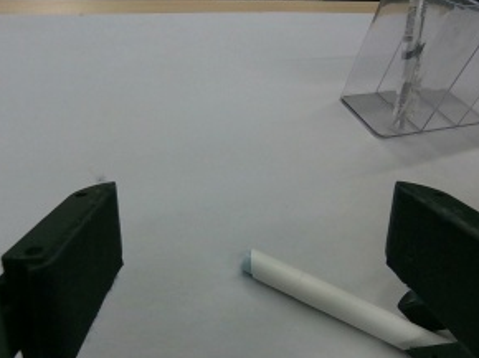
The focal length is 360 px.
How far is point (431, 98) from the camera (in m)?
0.26
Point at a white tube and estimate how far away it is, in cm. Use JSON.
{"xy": [346, 307], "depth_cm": 16.2}
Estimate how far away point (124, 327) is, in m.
0.15
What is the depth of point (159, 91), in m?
0.28
